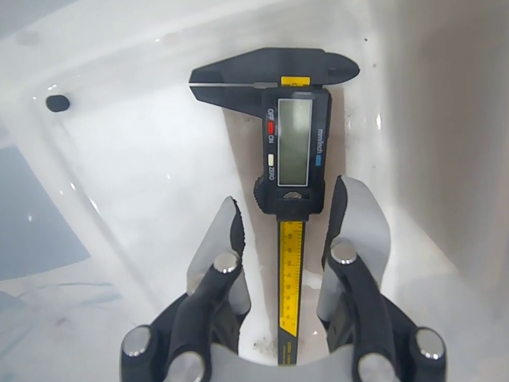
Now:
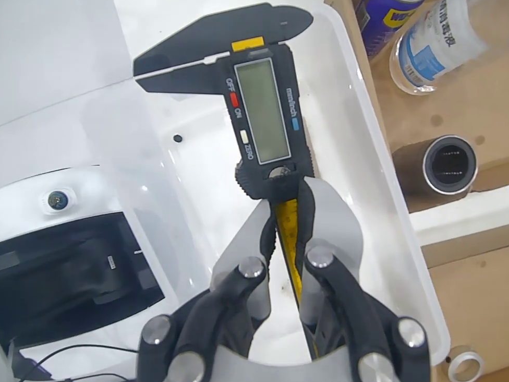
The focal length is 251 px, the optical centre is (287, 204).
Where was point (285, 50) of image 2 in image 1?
moved
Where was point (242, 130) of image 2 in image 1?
moved
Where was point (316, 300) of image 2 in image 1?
on the gripper
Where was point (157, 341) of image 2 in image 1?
on the gripper
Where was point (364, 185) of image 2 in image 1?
[406, 177]
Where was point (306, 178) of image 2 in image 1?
moved
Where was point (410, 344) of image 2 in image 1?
on the gripper
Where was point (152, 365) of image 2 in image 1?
on the gripper
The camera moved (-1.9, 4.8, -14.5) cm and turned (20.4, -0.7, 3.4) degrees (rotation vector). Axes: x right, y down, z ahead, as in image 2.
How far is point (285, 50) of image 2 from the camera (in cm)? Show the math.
Match in image 1: it moved, so can't triangulate
Depth by eye ≈ 9.7 cm
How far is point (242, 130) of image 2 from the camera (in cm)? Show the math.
Match in image 1: it moved, so can't triangulate
Depth by eye ≈ 10.6 cm
